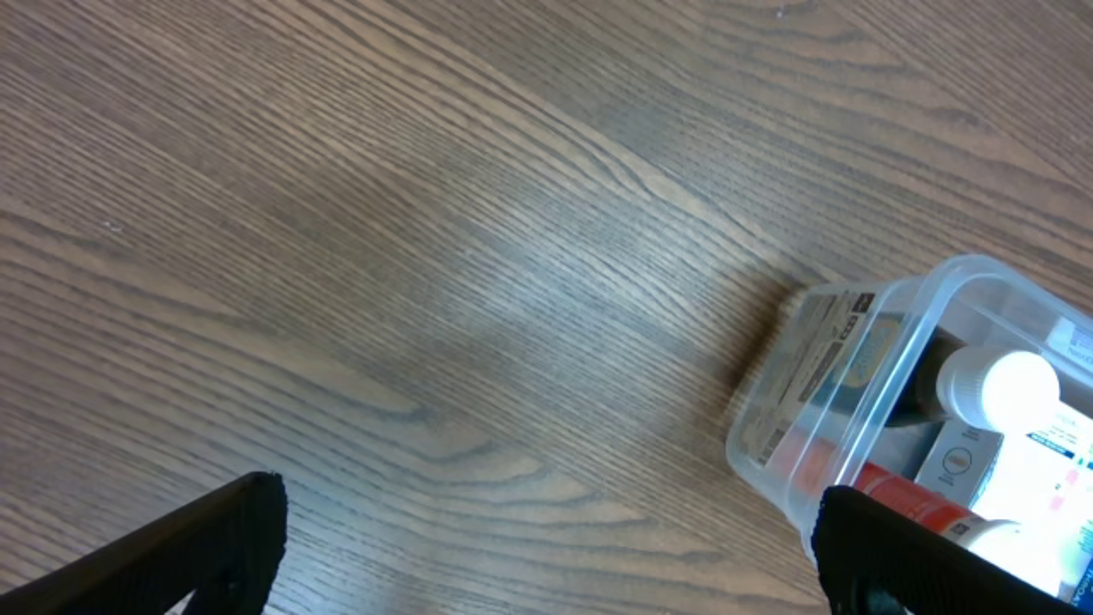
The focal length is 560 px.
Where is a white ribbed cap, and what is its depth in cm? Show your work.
Pixel: (996, 381)
Edge pixels: (994, 430), (1002, 348)
Size in the image = √((1002 − 994)² + (430 − 348)²) = 82 px
Physical size ≈ 2.8 cm
Depth = focal length × physical size ÷ size in the image = 560 × 2.8 ÷ 82 = 19.1 cm
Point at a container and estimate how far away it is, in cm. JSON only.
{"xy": [813, 402], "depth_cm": 23.0}
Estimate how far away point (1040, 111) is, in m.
0.316
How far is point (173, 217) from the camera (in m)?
0.250
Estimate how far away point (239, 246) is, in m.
0.255
